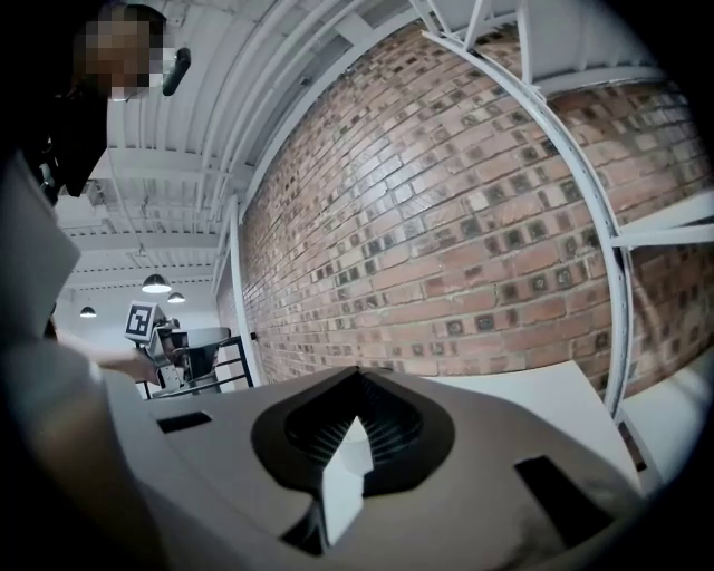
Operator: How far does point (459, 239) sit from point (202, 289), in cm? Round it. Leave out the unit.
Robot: 527
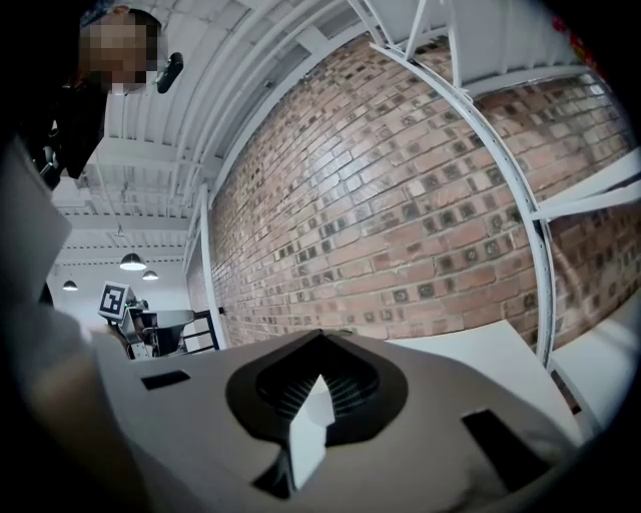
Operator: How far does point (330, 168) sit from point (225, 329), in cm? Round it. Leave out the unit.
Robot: 207
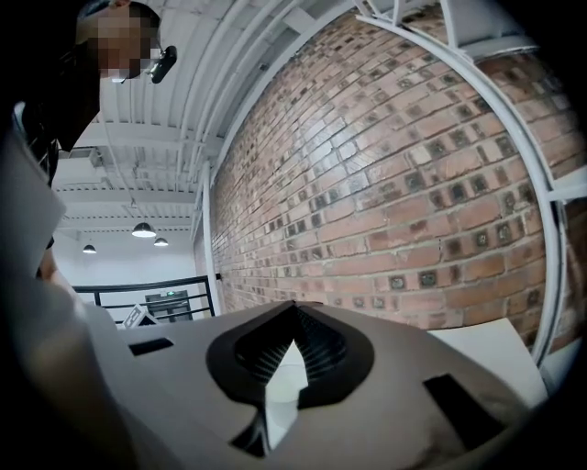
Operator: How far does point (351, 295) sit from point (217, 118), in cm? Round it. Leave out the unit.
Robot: 240
